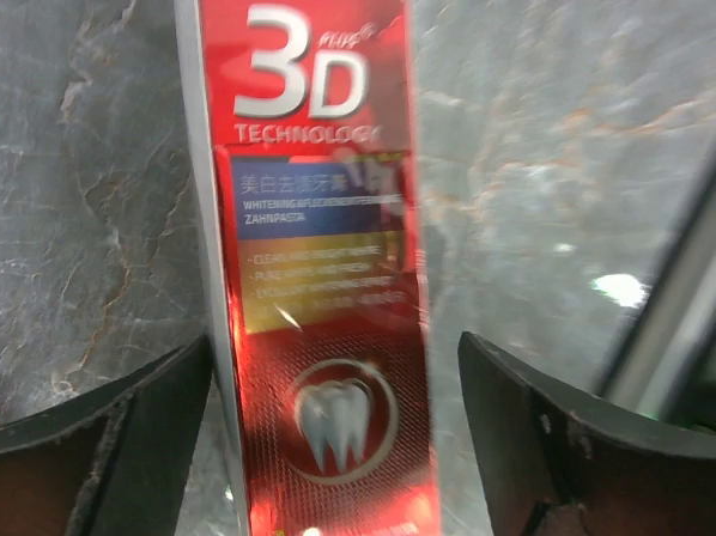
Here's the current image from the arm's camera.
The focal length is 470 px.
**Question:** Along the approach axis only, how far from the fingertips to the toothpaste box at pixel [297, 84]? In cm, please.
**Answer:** 3.4 centimetres in the pointing direction.

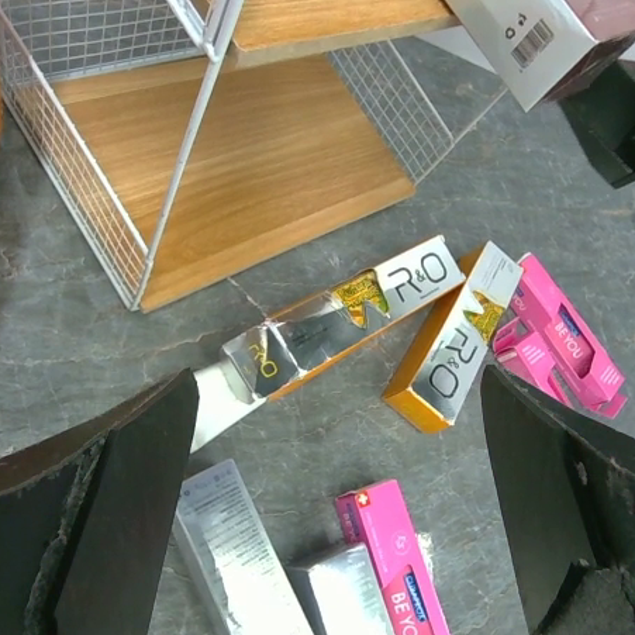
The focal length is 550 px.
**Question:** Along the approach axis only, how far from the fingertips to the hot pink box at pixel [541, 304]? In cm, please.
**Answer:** 26.6 centimetres in the pointing direction.

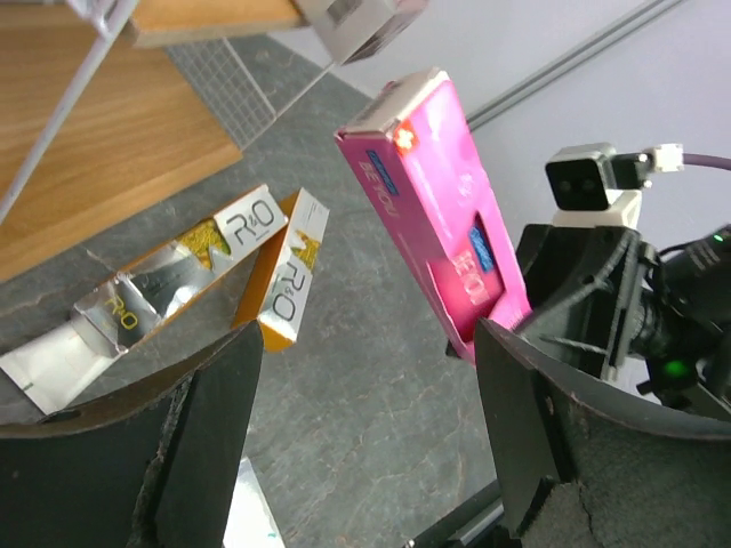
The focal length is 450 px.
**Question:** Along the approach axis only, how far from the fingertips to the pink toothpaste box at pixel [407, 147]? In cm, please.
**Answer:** 6.2 centimetres in the pointing direction.

